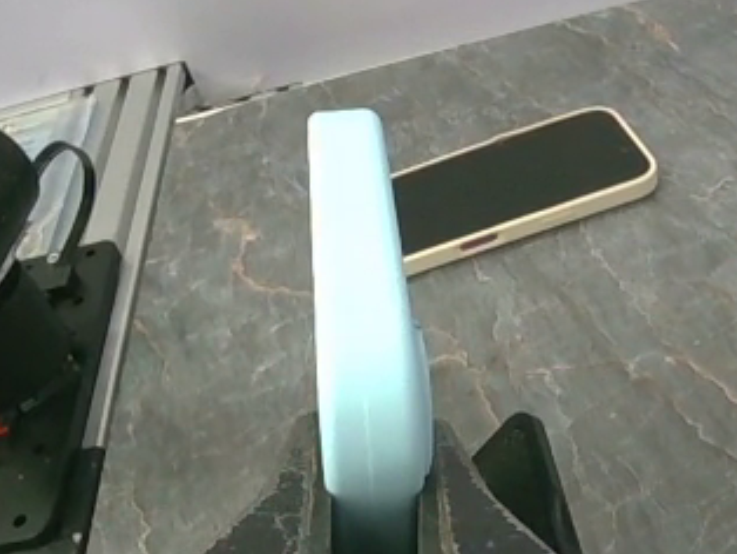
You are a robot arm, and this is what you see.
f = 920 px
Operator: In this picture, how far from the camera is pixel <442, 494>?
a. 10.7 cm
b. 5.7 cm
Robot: a
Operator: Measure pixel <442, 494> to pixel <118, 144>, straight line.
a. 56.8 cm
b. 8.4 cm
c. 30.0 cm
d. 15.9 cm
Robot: a
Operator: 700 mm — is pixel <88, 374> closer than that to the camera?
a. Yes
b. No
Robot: a
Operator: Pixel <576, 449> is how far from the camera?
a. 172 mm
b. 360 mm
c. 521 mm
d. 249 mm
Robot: b
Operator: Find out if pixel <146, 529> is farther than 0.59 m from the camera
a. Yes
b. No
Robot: b
